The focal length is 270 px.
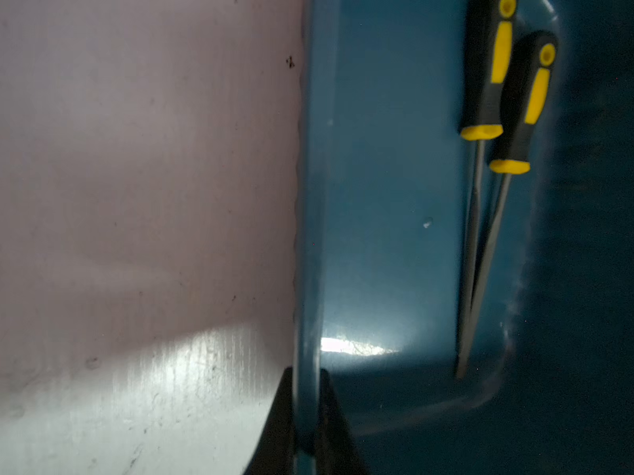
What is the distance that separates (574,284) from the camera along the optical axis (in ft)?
0.48

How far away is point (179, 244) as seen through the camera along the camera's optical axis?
0.307 feet

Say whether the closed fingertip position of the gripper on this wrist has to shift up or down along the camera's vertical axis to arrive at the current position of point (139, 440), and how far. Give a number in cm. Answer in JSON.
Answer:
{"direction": "down", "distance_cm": 2.4}

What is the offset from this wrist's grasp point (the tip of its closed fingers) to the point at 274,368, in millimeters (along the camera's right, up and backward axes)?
(-15, -9, -30)

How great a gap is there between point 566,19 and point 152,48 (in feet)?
0.62

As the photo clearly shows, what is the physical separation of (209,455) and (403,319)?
0.11m

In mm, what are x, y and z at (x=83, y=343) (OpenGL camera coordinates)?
(-77, -33, -83)

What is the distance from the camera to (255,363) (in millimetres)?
120

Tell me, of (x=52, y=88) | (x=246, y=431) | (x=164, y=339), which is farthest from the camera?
(x=246, y=431)

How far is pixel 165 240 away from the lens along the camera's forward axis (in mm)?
91

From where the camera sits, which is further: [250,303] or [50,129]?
[250,303]

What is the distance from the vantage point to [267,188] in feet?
0.35

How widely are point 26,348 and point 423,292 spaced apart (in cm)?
16.2

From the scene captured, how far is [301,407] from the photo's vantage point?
0.07m

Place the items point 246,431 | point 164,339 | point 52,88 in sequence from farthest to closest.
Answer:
point 246,431 → point 164,339 → point 52,88

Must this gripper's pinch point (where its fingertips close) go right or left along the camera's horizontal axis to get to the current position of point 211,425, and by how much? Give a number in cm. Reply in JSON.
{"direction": "left", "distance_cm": 4.1}

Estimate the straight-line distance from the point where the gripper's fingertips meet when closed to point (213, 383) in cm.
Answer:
4.3

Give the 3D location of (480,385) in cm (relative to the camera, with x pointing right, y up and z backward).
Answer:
(9.9, -8.5, -17.0)

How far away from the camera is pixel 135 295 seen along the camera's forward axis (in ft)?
0.29

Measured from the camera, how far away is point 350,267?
0.429 feet

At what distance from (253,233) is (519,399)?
174 millimetres

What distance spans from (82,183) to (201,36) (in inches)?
2.28

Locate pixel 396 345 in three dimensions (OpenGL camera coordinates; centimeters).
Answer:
(4.3, -5.5, -14.9)

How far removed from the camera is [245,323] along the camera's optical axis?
0.11 meters

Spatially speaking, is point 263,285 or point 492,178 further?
point 492,178

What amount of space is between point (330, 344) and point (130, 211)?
104mm

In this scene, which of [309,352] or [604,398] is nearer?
[309,352]
